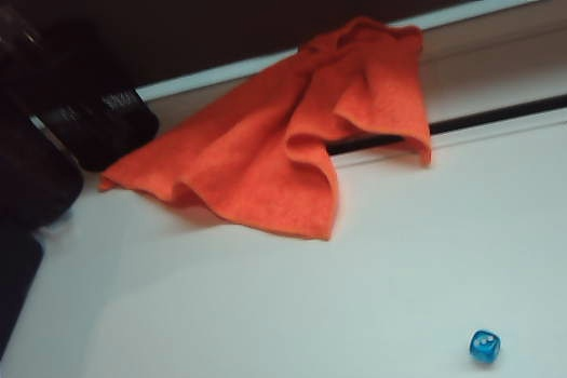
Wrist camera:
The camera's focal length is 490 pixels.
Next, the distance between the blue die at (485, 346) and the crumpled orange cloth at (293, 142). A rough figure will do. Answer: roughly 8 inches
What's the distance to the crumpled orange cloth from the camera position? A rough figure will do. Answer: roughly 14 inches
